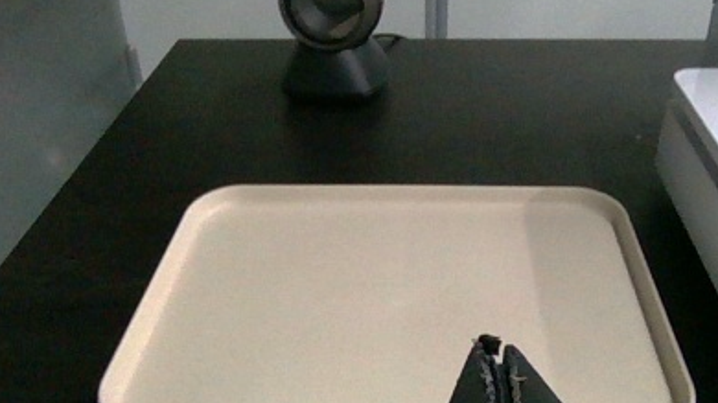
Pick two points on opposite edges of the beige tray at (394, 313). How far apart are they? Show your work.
True size ≈ 29.9 cm
Opposite edges: (136, 311), (664, 317)
Size in pixels = √((664 − 136)² + (317 − 311)²) = 528 px
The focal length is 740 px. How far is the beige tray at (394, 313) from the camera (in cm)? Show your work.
Distance from the camera = focal length × true size / size in pixels = 740 × 29.9 / 528 = 41.9 cm
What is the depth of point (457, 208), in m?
0.524
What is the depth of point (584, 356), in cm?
40.5
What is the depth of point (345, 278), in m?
0.465
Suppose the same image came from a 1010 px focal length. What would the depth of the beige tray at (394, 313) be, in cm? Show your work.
Distance from the camera = focal length × true size / size in pixels = 1010 × 29.9 / 528 = 57.2 cm
